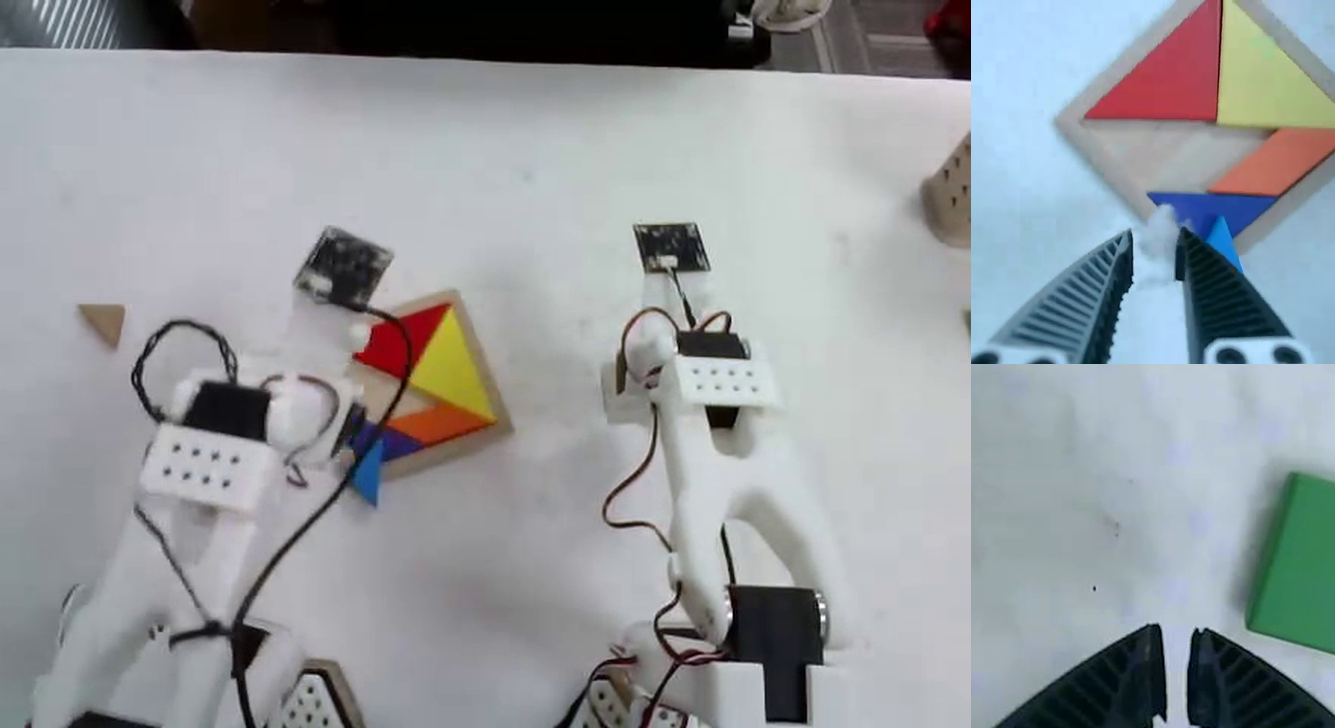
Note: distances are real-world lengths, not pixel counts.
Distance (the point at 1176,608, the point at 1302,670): 3.3 cm
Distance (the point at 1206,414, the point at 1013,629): 6.6 cm
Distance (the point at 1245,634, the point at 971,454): 7.3 cm
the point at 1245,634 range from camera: 14.7 cm
